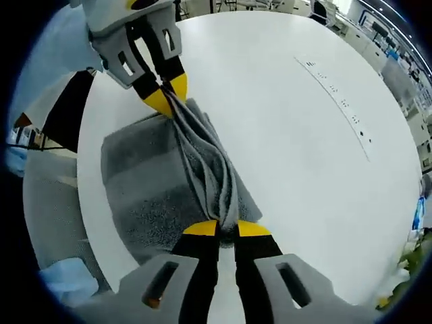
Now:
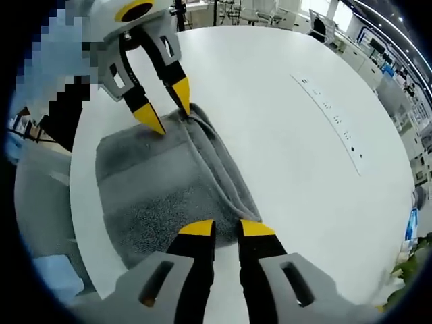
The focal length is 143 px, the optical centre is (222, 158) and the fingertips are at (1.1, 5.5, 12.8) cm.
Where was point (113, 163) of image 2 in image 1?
[117, 162]
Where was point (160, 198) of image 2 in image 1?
[165, 196]
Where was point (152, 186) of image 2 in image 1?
[157, 185]
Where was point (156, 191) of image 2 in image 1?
[161, 189]
